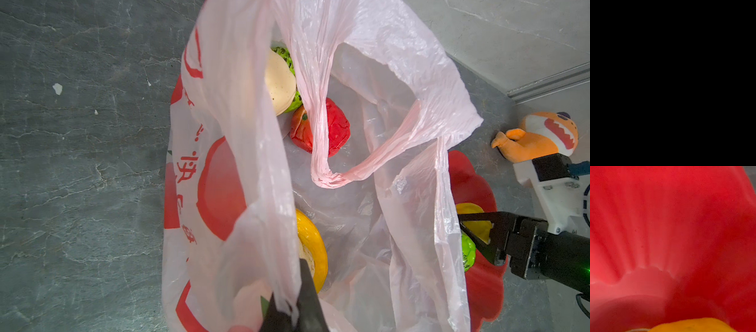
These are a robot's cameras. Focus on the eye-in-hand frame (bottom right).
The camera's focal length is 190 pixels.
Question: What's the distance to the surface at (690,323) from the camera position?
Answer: Approx. 8.4 centimetres

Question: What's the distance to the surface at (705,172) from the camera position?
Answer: Approx. 7.8 centimetres

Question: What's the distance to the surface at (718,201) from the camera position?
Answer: Approx. 8.2 centimetres

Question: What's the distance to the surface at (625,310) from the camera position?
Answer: Approx. 12.6 centimetres

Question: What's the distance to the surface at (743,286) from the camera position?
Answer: Approx. 10.2 centimetres

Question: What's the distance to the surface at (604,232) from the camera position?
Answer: Approx. 10.8 centimetres

